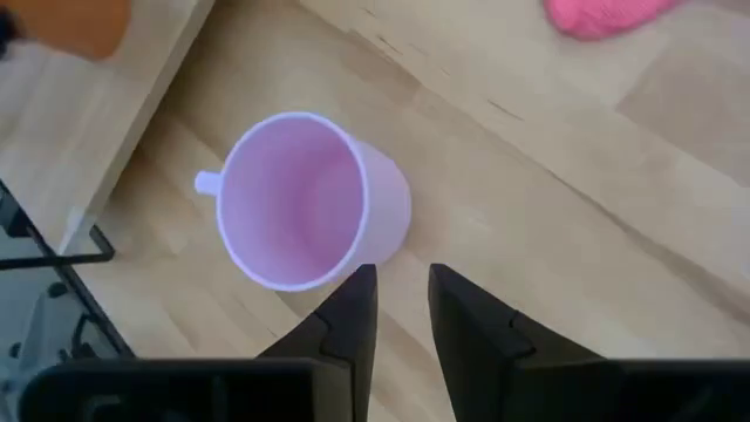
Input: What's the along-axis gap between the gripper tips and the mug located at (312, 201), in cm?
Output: Roughly 15.7cm.
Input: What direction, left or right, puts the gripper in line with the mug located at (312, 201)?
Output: Left, no doubt.
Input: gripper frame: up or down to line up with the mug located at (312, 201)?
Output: You'd move down.
